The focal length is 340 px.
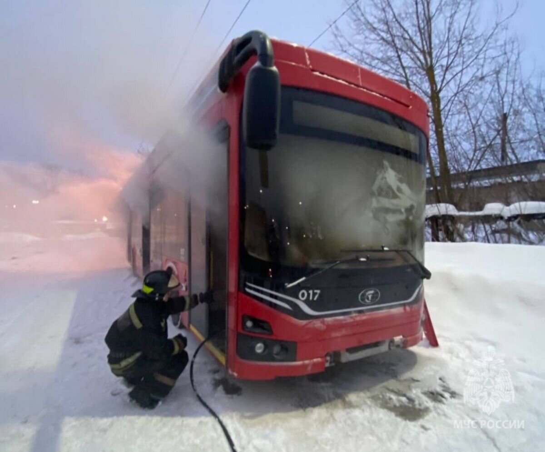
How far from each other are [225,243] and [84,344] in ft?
9.58

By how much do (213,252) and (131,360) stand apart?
53.0 inches

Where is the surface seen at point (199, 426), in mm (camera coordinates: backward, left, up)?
(-2955, 629, -1716)

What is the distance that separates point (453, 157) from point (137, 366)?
1378cm

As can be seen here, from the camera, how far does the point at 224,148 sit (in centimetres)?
341

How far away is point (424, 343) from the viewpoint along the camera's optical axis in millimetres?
4660

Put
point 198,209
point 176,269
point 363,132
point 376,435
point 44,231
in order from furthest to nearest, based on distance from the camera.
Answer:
point 44,231 > point 176,269 > point 198,209 > point 363,132 > point 376,435

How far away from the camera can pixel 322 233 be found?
10.2 feet

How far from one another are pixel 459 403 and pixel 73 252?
22905 mm

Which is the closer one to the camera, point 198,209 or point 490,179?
point 198,209

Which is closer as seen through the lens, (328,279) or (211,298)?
(328,279)

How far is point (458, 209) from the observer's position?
12.5 meters

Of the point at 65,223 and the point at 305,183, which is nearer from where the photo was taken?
the point at 305,183

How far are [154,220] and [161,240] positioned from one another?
85cm

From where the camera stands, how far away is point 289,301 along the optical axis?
2969 millimetres

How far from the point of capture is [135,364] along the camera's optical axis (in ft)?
10.8

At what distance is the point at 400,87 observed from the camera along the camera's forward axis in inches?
150

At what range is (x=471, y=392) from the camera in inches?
136

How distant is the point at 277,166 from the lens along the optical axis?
119 inches

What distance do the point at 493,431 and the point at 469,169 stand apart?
474 inches

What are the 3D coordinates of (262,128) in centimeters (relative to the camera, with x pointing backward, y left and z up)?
(-253, 7, 71)

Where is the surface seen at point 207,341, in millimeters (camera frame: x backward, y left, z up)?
(-3879, 734, -1296)

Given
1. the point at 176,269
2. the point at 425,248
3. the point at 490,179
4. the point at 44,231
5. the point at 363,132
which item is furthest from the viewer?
the point at 44,231
